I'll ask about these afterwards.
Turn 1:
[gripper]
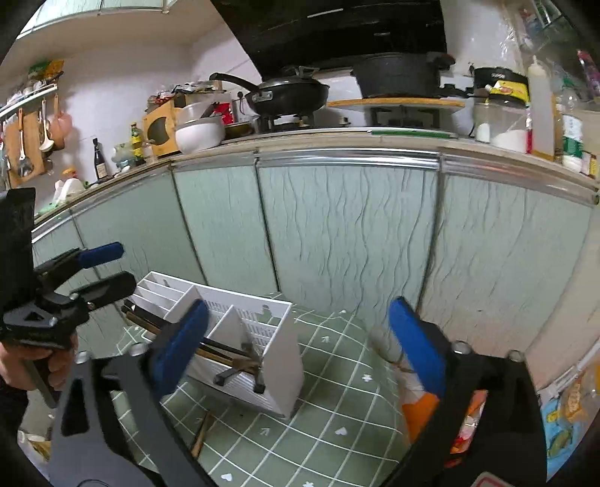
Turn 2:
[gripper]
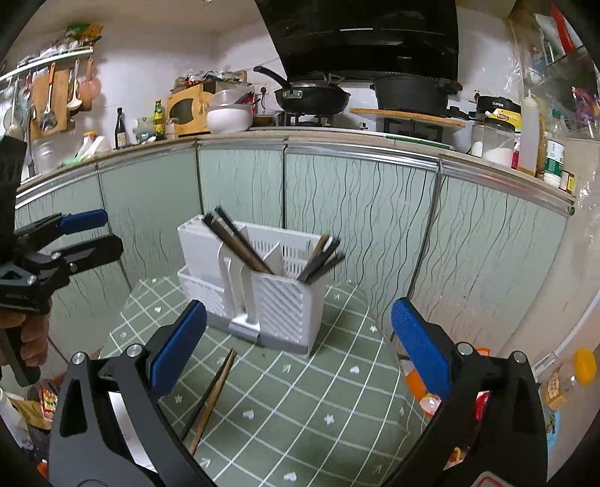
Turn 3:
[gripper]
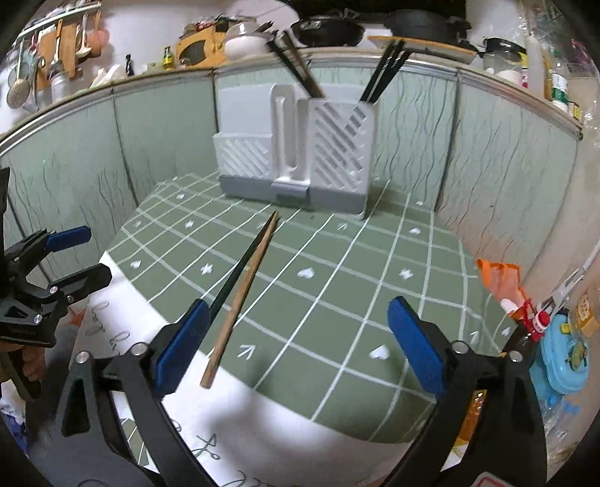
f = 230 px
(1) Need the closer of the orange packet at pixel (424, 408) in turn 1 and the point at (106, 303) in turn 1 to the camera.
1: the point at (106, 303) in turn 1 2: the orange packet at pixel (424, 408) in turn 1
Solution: 1
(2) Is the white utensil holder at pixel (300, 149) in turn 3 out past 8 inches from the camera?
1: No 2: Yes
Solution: 2
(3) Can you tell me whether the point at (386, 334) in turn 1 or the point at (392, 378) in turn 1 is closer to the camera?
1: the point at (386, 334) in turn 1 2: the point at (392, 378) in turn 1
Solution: 2
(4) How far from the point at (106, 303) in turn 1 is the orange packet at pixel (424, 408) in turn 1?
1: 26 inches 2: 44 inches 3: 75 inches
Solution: 1
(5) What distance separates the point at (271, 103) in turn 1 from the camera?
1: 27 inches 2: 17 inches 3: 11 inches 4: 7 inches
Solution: 1
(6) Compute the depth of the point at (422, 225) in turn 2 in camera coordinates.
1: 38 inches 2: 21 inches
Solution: 2
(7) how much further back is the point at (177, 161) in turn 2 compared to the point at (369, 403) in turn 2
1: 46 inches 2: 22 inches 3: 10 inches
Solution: 2
